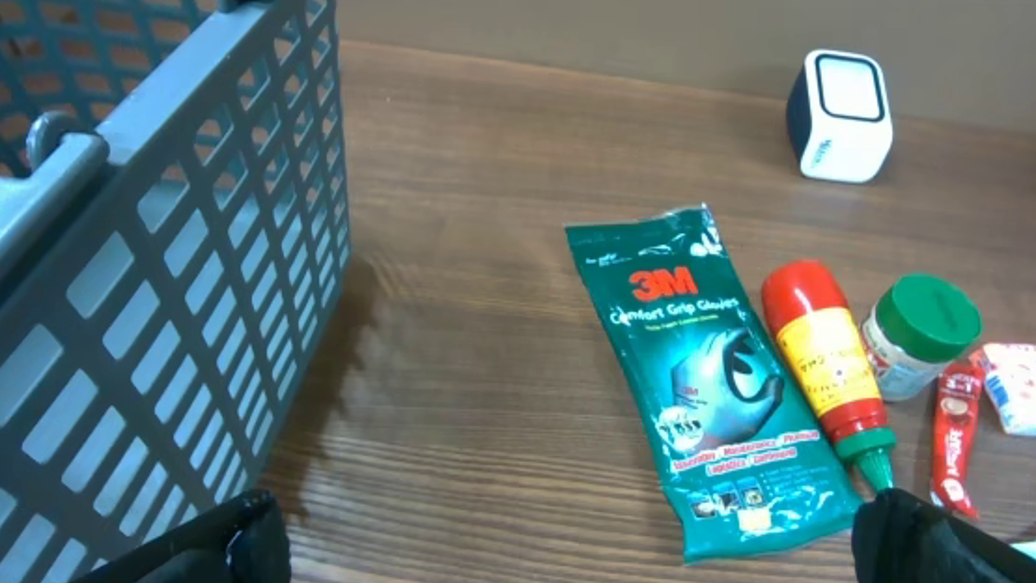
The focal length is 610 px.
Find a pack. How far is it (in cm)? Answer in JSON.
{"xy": [751, 471], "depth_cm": 39.8}
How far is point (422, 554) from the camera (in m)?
0.362
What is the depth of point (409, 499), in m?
0.381
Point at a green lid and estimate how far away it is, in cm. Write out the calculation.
Location: (928, 316)
Endpoints: (894, 285), (961, 352)
Span in the image = sqrt((961 - 894)**2 + (352 - 285)**2) = 95 px
True span ~ 6.3 cm
Depth = focal length * true span / span in the image = 610 * 6.3 / 95 = 40.5 cm
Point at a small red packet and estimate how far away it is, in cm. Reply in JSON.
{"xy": [958, 395], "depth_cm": 47.6}
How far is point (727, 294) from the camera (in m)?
0.505
